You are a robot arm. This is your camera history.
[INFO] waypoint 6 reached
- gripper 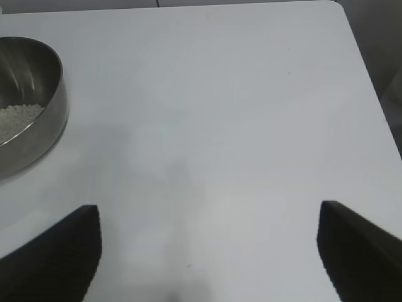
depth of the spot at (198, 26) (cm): 56.8
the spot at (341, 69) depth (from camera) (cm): 48.1
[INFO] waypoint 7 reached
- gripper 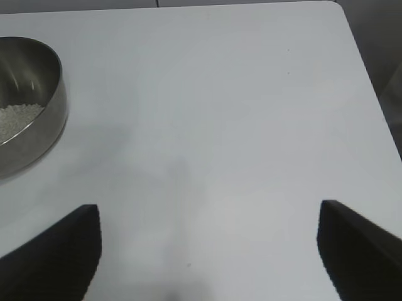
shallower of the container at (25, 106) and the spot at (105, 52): container at (25, 106)
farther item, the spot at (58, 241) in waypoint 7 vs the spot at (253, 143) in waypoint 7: spot at (253, 143) in waypoint 7
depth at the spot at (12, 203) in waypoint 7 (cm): 35.8
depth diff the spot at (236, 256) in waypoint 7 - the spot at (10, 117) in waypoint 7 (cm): -11.9
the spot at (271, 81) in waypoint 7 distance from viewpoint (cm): 47.1
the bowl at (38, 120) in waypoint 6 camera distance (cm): 33.8
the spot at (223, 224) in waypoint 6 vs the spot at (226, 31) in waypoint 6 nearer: spot at (223, 224) in waypoint 6
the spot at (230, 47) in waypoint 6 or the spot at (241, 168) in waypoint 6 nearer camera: spot at (241, 168) in waypoint 6
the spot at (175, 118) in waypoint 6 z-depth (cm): 43.2
